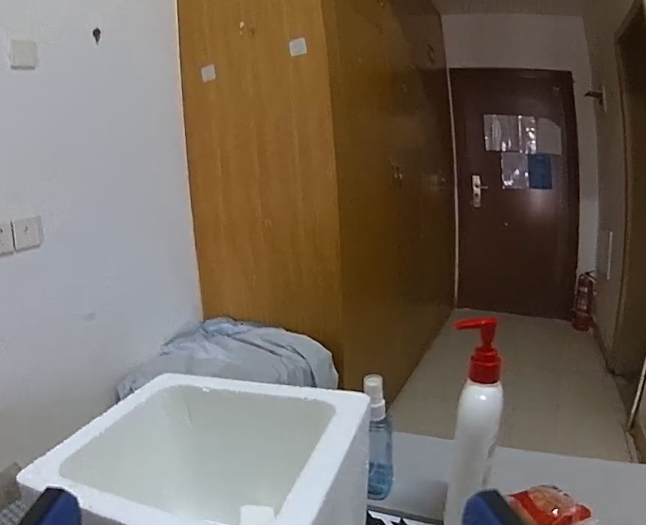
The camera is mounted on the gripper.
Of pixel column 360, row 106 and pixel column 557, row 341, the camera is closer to pixel column 360, row 106.
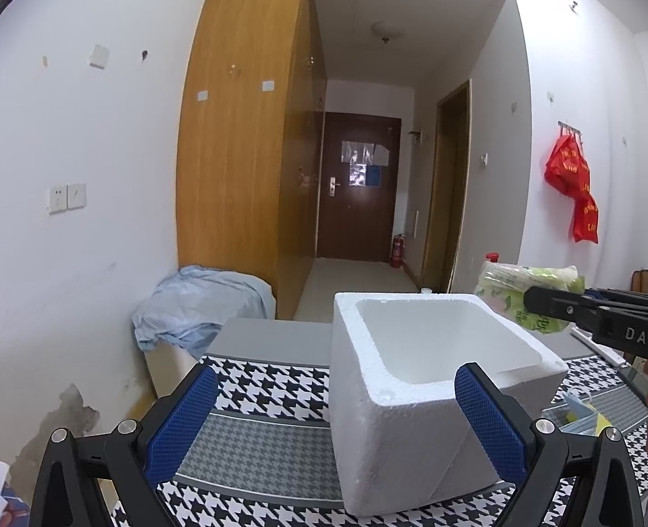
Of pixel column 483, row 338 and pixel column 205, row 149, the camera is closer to pixel column 483, row 338.
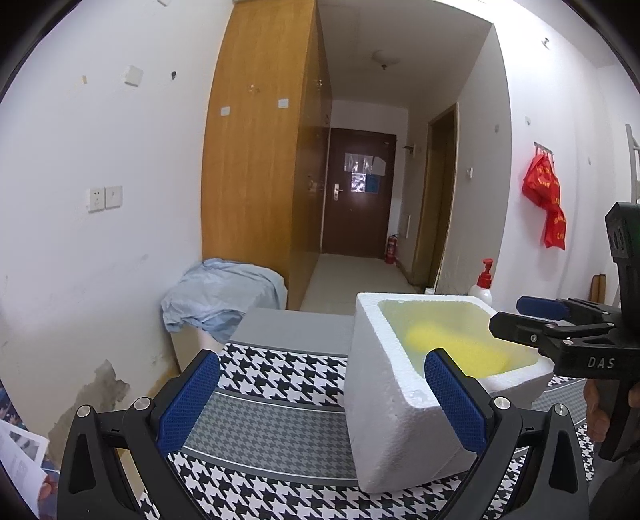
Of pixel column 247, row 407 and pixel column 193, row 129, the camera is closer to pixel column 247, row 407.
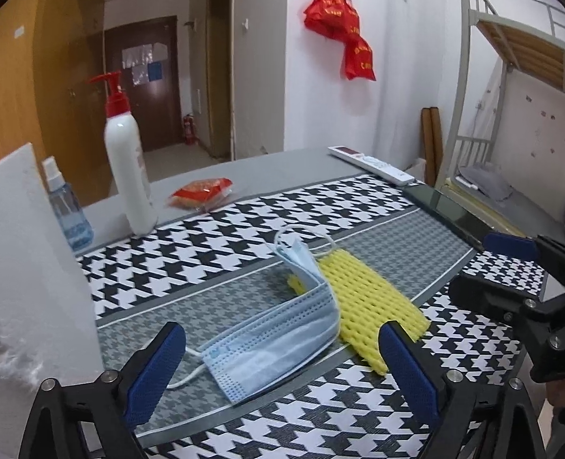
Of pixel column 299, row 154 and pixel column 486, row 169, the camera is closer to pixel column 299, row 154.
